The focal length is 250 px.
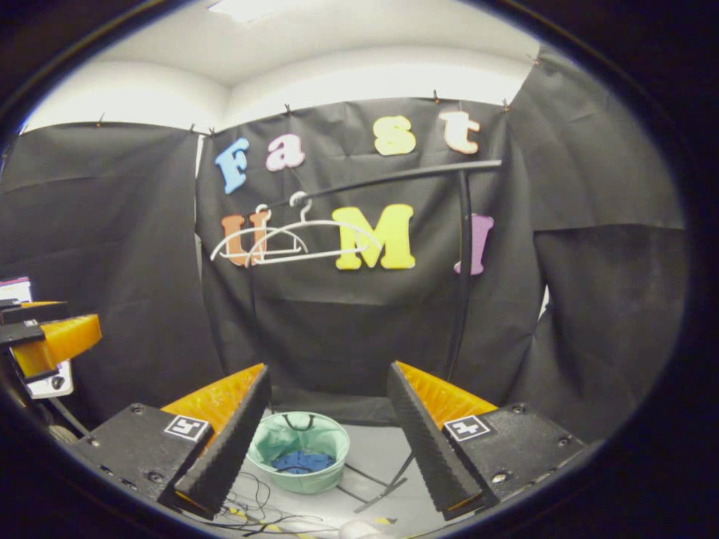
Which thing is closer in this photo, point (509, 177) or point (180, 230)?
point (509, 177)

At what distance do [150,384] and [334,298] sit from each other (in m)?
1.33

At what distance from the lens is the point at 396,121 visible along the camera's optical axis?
0.95m

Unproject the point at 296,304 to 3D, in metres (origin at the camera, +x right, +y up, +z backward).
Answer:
(-0.314, -0.198, -1.158)

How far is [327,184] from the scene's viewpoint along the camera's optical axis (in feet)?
3.43

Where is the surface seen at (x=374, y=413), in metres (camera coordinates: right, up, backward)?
(0.117, -0.967, -1.192)

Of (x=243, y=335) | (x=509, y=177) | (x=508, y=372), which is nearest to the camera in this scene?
(x=509, y=177)

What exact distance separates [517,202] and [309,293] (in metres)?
1.11

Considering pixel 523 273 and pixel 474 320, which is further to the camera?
pixel 474 320

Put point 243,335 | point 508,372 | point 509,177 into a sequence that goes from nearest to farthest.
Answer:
point 509,177 < point 508,372 < point 243,335

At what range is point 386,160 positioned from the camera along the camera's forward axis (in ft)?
3.26

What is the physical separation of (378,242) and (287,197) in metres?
0.51

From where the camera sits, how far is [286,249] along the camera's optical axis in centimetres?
111.4

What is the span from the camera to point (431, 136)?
93.7 centimetres

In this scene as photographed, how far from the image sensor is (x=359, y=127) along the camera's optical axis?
988 mm

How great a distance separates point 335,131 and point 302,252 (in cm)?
71.6

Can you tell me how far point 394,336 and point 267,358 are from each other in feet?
2.48

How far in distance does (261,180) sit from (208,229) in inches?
17.59

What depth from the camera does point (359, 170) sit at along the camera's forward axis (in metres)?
1.02

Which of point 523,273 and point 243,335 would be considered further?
point 243,335

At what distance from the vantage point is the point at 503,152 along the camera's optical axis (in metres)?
0.86

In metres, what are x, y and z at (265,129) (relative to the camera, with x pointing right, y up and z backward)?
(-0.492, 0.901, -1.052)

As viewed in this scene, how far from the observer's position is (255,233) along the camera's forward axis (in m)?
1.13
